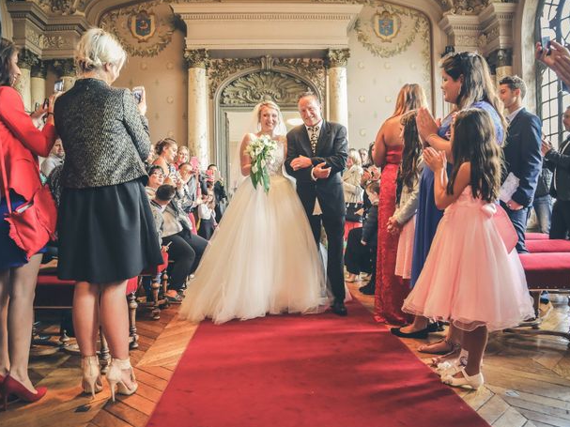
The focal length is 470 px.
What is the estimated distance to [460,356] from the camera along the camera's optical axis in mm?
2475

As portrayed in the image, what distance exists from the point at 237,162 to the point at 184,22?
288 inches

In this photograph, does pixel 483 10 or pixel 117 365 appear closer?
pixel 117 365

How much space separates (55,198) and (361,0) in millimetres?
10150

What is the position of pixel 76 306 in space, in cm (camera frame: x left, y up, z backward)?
(98, -44, -219)

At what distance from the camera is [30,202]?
2.20 metres

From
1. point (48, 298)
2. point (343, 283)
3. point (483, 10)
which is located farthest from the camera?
point (483, 10)

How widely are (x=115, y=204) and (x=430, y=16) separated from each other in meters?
11.0

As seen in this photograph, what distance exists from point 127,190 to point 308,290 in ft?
6.99

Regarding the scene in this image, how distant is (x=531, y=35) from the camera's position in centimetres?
961

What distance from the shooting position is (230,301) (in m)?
3.76

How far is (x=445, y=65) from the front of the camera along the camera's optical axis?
106 inches

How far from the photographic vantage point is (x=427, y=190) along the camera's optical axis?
9.56 ft

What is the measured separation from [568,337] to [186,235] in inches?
134

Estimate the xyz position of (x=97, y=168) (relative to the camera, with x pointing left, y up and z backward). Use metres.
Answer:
(0.85, 0.20, -2.12)

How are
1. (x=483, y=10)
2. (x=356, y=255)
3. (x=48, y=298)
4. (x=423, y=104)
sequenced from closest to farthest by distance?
(x=48, y=298)
(x=423, y=104)
(x=356, y=255)
(x=483, y=10)

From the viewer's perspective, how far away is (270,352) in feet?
9.53

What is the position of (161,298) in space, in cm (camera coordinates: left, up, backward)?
(124, -86, -467)

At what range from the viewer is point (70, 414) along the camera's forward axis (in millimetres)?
2069

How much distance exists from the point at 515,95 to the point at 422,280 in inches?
75.2

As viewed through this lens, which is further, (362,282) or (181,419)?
(362,282)

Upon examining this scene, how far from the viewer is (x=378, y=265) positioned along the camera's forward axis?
3.77 metres

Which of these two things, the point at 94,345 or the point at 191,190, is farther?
the point at 191,190
